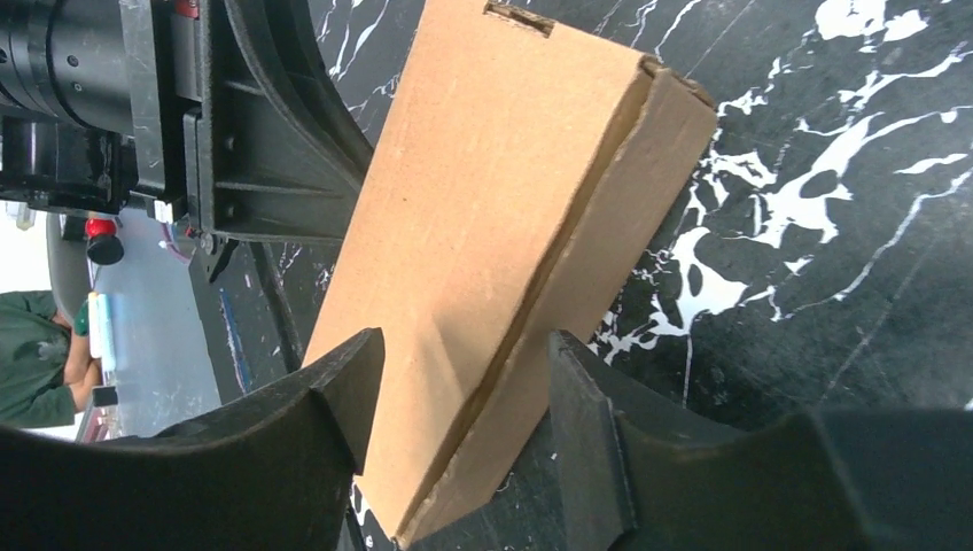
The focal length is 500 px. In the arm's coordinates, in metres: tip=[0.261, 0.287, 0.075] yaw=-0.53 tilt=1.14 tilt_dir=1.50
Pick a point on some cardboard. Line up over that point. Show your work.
Cardboard: pixel (545, 134)
Where the gripper would land: (476, 338)
Error right in the picture ≈ 0.029 m
Error up in the picture ≈ 0.057 m
Picture right, in the arm's axes = (cos(yaw), sin(yaw)) = (cos(-0.53), sin(-0.53)) = (0.863, -0.506)
Picture up, in the arm's axes = (-sin(yaw), cos(yaw)) = (0.506, 0.863)
Move = error right · picture right + error up · picture up = 0.029 · (0.863, -0.506) + 0.057 · (0.506, 0.863) = (0.054, 0.035) m
New position = tip + move = (0.261, 0.287) + (0.054, 0.035) = (0.315, 0.322) m
Length of the move = √(0.054² + 0.035²) = 0.064 m
Lined up before moving (within 0.02 m)? 0.064 ≥ 0.02, so no
